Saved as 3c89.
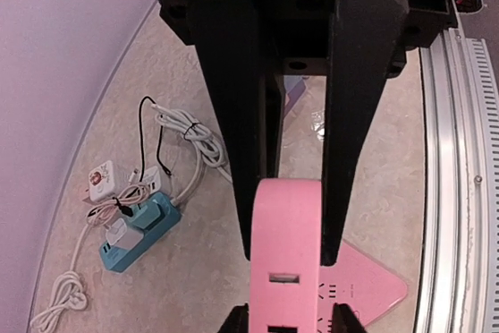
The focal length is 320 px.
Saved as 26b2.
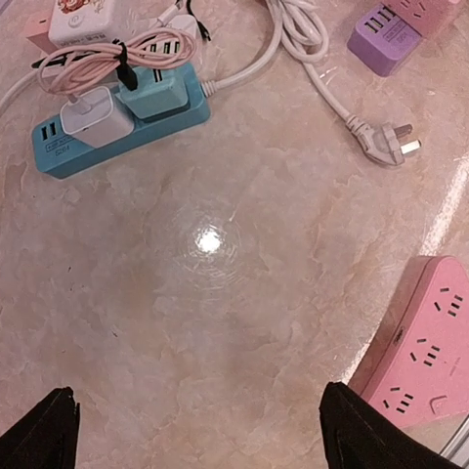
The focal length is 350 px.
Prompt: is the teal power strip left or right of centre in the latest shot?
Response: left

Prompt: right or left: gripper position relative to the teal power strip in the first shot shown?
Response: right

